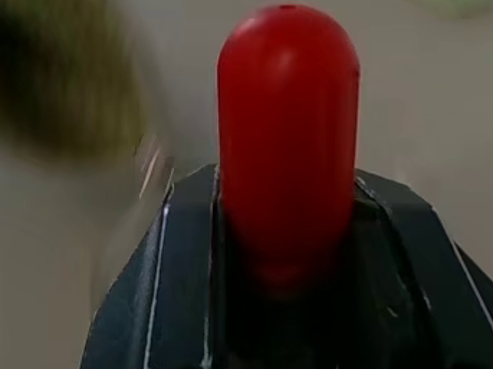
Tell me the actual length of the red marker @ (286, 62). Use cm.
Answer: 3.6 centimetres
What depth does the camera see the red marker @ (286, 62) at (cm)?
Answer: 6.4 centimetres
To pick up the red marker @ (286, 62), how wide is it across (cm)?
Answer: 1.6 centimetres
